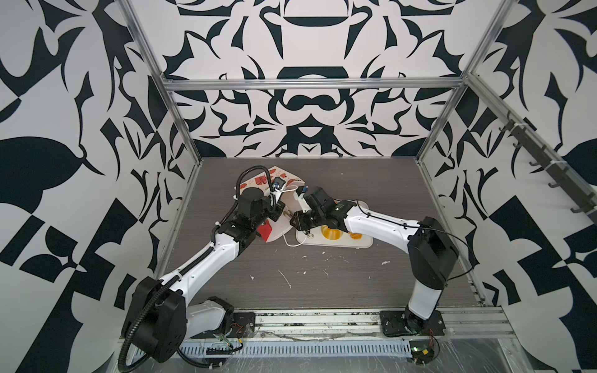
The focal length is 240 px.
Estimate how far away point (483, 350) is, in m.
0.710
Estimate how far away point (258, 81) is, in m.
0.967
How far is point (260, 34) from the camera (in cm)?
82.6
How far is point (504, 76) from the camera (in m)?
0.772
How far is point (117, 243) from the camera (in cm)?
74.0
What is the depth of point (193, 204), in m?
1.082
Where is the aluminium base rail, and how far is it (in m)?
(490, 324), 0.769 m
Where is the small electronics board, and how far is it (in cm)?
(424, 349), 71.2 cm
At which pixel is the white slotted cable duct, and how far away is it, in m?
(187, 350), 0.711 m
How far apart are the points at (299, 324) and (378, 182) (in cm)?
72.1
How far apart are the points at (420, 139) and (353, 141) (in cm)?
33.5
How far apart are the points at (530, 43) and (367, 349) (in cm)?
102.7
